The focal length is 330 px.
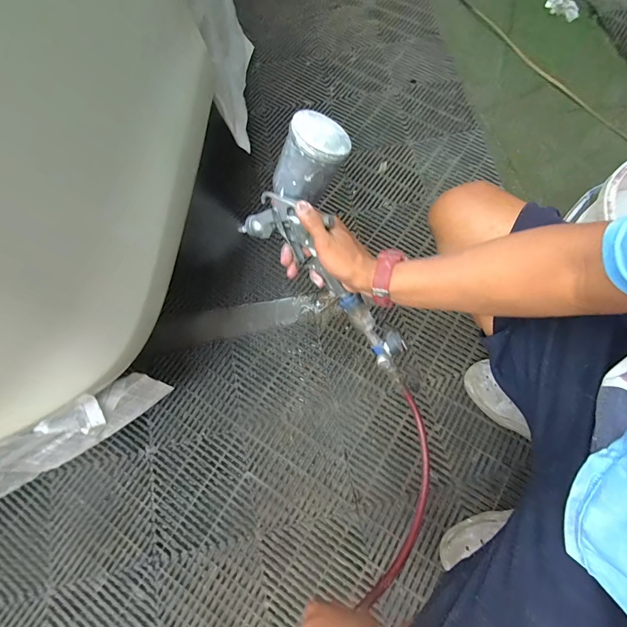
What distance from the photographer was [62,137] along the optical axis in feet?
2.012

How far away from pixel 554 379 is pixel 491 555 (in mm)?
205

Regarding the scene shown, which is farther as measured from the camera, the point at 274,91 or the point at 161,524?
the point at 274,91

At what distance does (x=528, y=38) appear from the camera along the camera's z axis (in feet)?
3.237

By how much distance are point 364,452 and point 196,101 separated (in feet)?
2.530

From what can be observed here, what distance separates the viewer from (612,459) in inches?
10.07

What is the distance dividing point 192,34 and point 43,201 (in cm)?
39.6

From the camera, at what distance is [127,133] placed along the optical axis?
0.644m

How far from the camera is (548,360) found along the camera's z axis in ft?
1.263

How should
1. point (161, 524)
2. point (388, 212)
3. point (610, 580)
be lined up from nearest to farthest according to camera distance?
point (610, 580) → point (161, 524) → point (388, 212)

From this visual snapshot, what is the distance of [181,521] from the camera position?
2.278ft

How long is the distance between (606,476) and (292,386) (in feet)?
1.853

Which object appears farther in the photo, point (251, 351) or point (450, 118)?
point (450, 118)

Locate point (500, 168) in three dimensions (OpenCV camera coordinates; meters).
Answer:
(0.507, -0.393, 0.863)

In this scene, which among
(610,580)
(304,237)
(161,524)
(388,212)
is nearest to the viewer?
(610,580)

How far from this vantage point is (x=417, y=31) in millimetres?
1030

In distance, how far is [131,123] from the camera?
63.7 cm

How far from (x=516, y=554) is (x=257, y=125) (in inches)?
42.67

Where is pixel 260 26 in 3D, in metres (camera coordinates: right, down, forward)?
(-0.170, -0.946, 1.076)

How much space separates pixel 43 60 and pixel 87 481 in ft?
2.566

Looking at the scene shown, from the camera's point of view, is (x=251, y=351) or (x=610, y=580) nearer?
(x=610, y=580)

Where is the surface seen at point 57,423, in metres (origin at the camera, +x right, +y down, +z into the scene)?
(-0.327, 0.140, 0.452)

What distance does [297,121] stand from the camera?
1.303 ft
